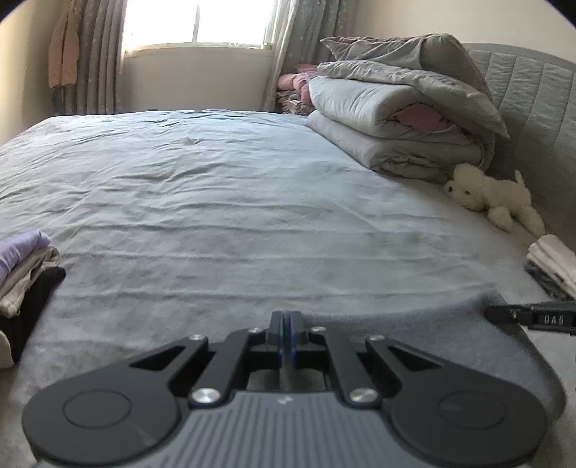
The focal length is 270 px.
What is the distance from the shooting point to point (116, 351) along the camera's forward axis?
165 millimetres

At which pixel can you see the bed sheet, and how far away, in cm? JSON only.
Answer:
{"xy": [215, 201], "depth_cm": 38.5}

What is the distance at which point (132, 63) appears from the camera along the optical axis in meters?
1.598

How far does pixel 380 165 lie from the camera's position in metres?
0.640

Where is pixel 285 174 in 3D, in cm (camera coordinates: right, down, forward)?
(0.2, -15.7, 51.9)

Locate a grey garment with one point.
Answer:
(413,317)

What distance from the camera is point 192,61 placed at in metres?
1.761

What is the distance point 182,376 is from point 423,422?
66mm

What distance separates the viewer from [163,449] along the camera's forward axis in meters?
0.040

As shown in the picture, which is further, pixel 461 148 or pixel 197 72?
pixel 197 72

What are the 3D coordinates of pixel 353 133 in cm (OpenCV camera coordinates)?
(20.4, -35.5, 72.2)

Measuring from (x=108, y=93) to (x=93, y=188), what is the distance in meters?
2.093

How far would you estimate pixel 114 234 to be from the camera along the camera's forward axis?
0.281 m

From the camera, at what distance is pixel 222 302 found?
9.05 inches

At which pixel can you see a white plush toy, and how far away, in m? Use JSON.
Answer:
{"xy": [493, 198], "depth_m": 0.507}

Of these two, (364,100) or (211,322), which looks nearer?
(211,322)

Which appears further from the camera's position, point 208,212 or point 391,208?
point 391,208

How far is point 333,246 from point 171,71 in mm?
2331

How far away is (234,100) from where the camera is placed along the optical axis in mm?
2046

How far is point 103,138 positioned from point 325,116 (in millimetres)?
786
